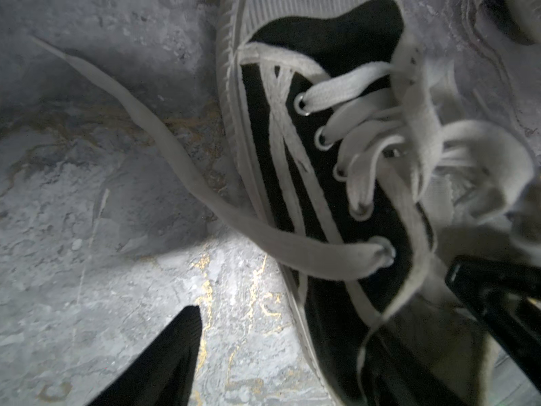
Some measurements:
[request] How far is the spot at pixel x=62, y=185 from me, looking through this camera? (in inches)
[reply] 4.4 inches.
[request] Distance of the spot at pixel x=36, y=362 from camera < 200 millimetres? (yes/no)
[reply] Yes.
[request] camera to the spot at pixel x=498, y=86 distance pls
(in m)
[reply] 0.159 metres.
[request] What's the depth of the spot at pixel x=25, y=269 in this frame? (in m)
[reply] 0.116 metres.
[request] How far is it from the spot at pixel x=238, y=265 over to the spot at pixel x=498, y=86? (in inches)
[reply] 8.7 inches.
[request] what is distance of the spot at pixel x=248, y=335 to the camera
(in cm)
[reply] 14.9 centimetres.
